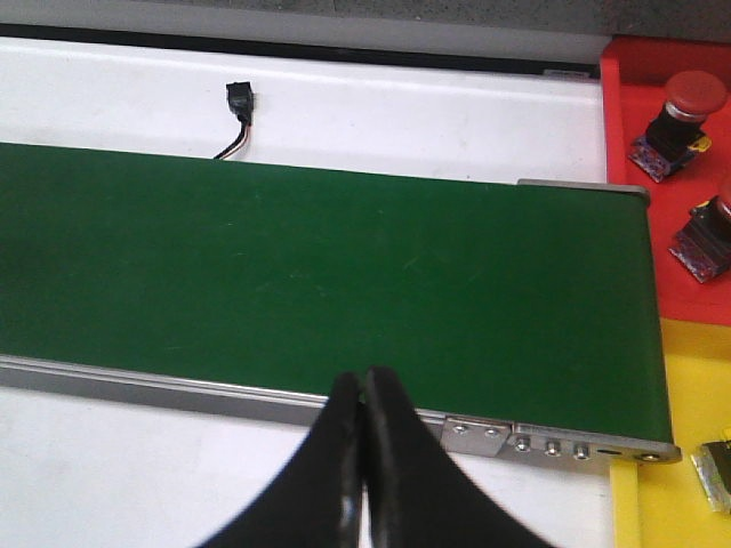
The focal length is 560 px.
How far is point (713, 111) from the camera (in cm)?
36.3
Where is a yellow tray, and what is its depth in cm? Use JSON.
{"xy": [660, 505], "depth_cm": 31.8}
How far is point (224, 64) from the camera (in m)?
0.520
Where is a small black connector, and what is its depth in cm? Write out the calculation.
Pixel: (240, 97)
Opposite edges: (239, 82), (239, 121)
Span in pixels = 121 - 82 = 39 px
Actual span ≈ 3.5 cm
Depth = focal length * actual span / span in pixels = 560 * 3.5 / 39 = 50.3 cm
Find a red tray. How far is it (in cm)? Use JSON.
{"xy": [637, 65], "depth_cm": 45.6}
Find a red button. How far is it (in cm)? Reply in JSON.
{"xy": [697, 91], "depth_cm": 36.6}
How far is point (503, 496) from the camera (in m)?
0.328
